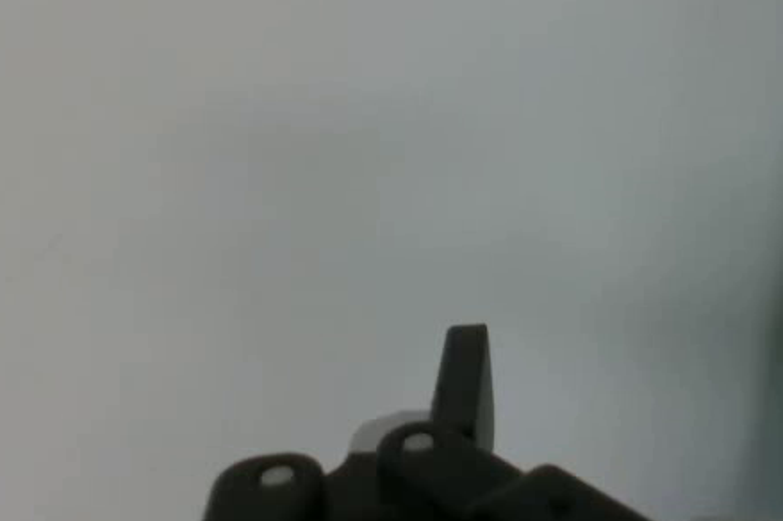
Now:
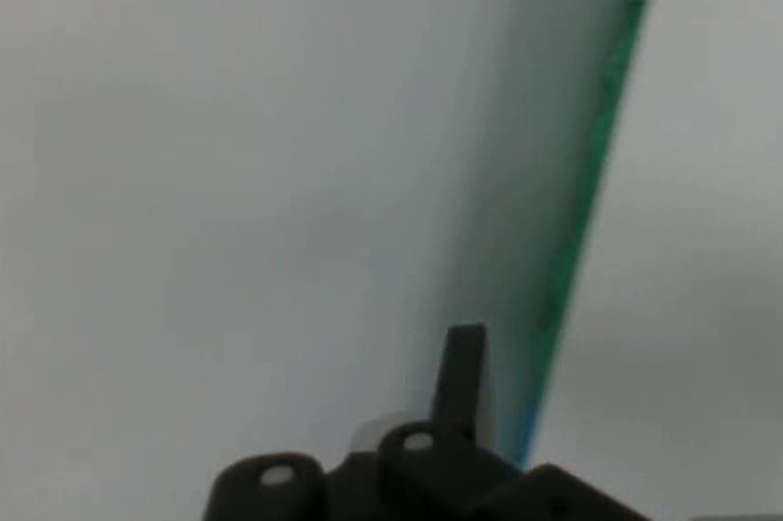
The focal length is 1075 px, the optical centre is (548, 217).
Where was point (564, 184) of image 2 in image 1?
out of view
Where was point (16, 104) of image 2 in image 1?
[447, 206]
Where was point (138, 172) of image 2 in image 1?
[532, 252]
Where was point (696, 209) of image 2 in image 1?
out of view
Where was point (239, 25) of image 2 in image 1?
[604, 112]
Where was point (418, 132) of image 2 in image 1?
[747, 186]
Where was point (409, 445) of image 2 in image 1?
on the gripper
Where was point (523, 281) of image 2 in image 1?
out of view
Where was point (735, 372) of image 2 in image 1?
out of view
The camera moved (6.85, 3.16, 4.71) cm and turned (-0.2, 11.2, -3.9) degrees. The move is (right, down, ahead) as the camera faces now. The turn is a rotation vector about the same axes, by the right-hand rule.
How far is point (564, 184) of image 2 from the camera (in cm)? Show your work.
Same point in image 1: out of view, so can't triangulate
Depth by eye ≈ 77.2 cm
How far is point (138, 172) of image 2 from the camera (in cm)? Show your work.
Same point in image 1: (532, 252)
Lens distortion: small
With the camera's turn undone = (532, 252) rotated by (0.2, -11.2, 3.9) degrees = (316, 241)
Disparity in x = 316 - 138 = 178 px
Pixels from centre = 316 - 548 = -232 px
Depth = (focal length × move right - pixels from centre × move ahead) / disparity = (1075 × 6.85 - (-232) × 4.71) / 178 = (7363.75 - (-1092.72)) / 178 = 8456.47 / 178 = 47.5 cm
